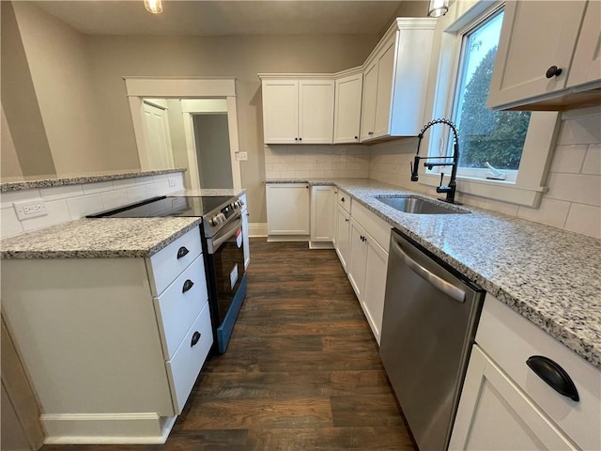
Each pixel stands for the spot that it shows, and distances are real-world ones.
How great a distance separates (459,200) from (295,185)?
2.05 meters

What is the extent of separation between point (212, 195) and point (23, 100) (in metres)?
2.65

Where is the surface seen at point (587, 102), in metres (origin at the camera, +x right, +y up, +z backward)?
(1.09, 0.47, -0.93)

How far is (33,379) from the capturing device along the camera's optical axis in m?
1.00

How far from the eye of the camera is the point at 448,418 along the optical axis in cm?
80

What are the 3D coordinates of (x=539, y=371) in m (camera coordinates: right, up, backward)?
(0.48, -0.29, -0.49)

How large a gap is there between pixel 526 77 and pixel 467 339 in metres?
0.93

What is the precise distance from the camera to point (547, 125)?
3.56 feet

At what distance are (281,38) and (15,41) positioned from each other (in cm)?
287

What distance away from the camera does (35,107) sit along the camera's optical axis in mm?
2727

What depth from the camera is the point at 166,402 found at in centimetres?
105

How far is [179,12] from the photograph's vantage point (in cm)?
274

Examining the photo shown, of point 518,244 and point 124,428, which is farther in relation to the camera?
point 124,428

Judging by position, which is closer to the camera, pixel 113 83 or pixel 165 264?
pixel 165 264

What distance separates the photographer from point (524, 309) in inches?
20.1

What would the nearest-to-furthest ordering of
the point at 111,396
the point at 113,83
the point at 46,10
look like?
the point at 111,396, the point at 46,10, the point at 113,83

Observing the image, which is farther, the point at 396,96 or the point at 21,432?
the point at 396,96

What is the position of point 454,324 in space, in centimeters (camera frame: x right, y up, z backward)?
(47, -31, -76)

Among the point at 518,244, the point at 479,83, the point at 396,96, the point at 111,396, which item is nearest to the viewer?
the point at 518,244

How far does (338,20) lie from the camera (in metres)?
2.91

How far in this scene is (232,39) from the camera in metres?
3.26

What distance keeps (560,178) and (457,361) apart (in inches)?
36.9

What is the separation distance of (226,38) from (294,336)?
3732 millimetres
